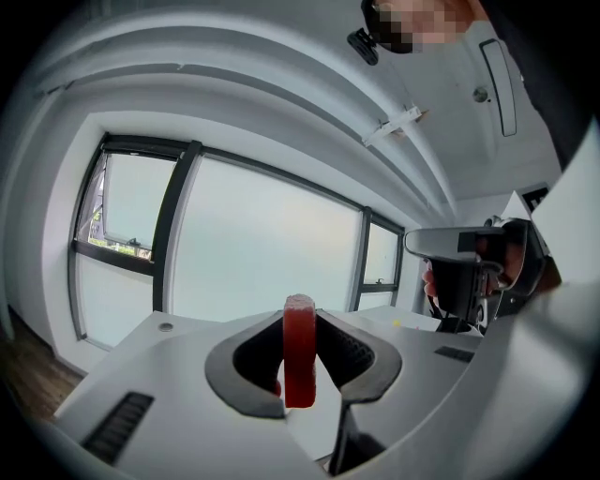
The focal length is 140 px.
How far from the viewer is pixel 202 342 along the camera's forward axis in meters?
0.393

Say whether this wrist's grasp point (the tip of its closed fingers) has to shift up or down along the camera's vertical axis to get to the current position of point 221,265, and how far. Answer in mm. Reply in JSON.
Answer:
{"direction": "down", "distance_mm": 117}

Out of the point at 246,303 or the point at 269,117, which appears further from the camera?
the point at 246,303

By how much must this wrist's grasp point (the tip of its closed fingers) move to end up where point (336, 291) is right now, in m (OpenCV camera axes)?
(0.338, 0.438, 1.213)

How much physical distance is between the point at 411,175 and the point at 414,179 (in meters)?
0.079

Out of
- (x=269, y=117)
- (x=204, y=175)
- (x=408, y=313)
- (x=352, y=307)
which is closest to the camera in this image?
(x=269, y=117)

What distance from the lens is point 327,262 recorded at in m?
1.275

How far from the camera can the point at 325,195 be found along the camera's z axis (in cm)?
123.8

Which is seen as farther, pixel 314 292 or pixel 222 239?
pixel 314 292

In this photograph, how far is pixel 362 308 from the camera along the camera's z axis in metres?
1.446

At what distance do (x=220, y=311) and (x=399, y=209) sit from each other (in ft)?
6.099

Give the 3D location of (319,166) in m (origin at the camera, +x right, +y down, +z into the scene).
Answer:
(0.128, -0.518, 0.909)

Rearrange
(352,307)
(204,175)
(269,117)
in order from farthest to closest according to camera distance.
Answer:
(352,307) > (204,175) > (269,117)

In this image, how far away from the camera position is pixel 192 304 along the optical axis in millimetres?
793

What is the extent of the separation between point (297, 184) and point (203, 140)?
0.767 meters

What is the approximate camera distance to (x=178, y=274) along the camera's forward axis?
76.2 cm

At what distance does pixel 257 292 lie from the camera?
0.996 meters

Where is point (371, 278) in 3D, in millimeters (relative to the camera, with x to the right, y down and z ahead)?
(819, 438, 1508)

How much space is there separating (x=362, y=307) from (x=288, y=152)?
1.661m

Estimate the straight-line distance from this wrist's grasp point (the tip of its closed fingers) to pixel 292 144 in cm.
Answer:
91.2

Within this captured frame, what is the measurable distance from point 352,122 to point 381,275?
1.619 meters

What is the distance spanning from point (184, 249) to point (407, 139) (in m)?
1.788

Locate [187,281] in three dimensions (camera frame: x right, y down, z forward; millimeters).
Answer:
(-760, 274, 788)

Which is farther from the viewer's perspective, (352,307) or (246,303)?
(352,307)

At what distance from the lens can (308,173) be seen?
1032 millimetres

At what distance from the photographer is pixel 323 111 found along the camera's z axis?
26.75 inches

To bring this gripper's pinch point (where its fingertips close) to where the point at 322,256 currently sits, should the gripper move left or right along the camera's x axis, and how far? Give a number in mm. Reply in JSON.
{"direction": "right", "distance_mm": 182}
